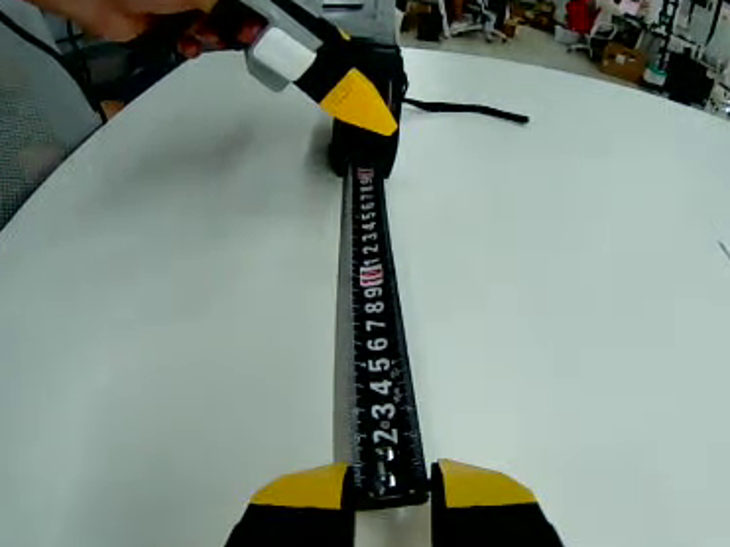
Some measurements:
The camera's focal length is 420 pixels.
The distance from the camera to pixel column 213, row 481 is 13.2cm.
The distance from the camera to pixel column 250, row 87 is 41.3cm.
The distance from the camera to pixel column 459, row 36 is 396.4cm.
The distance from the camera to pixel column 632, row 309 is 19.7cm.
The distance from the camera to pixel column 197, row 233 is 23.1cm.
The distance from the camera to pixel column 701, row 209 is 28.5cm.
